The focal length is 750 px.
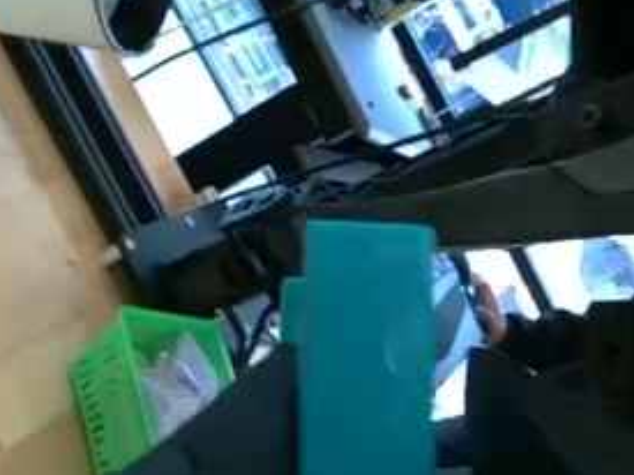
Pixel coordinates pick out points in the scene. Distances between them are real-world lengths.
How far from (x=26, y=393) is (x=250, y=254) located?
0.190m

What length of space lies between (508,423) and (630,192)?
53 mm

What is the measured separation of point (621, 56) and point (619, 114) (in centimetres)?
3.3

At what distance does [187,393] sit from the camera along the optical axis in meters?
0.468

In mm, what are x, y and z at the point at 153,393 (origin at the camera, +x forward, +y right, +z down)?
(444, -98, 93)

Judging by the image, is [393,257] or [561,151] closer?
[393,257]

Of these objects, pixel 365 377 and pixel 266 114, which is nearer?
pixel 365 377

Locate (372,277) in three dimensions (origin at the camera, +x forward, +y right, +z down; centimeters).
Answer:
(9.3, 0.7, 0.5)

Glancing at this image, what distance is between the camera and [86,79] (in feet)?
2.025

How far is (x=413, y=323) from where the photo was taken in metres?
0.092

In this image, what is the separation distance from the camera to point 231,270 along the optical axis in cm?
55.9

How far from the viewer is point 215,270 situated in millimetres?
561

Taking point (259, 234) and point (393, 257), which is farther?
point (259, 234)

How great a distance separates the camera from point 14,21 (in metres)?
0.440

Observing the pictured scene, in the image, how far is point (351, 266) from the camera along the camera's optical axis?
0.305 ft

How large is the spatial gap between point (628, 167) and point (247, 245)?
1.462 feet

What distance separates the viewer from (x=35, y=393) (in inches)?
17.26
